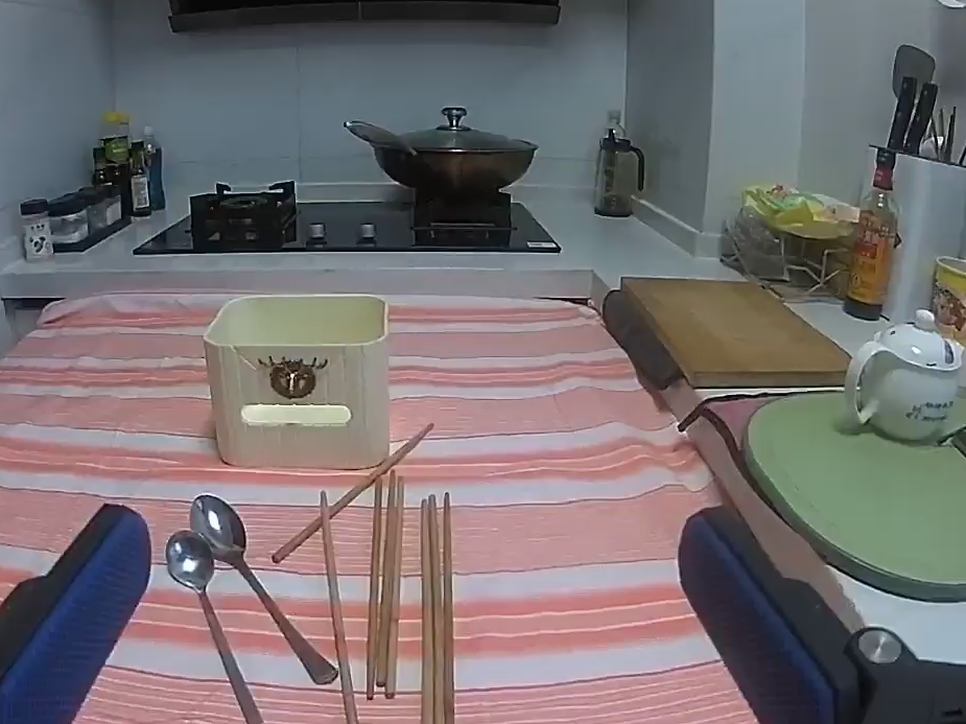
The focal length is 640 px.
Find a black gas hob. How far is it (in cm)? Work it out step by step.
Location: (228, 220)
Edges: (185, 219), (531, 217)
Size in the image = √((531 - 185)² + (219 - 217)²) = 346 px
Actual size ≈ 69.8 cm
Distance from the camera = focal length · actual size / size in the image = 640 · 69.8 / 346 = 129.1 cm
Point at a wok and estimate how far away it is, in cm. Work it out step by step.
Location: (449, 159)
Edges: (375, 153), (534, 153)
Size in the image = 534 - 375 = 159 px
Actual size ≈ 29.4 cm
Distance from the camera = focal length · actual size / size in the image = 640 · 29.4 / 159 = 118.3 cm
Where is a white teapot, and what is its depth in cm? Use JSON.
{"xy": [906, 371], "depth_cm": 41.8}
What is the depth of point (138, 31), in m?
1.37
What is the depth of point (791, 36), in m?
0.91
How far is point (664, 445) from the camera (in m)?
0.58
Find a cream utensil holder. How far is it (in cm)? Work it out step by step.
Location: (298, 367)
Edges: (210, 383), (388, 381)
Size in the image = √((388 - 210)² + (383 - 381)²) = 178 px
Actual size ≈ 15.5 cm
Distance from the camera = focal length · actual size / size in the image = 640 · 15.5 / 178 = 55.7 cm
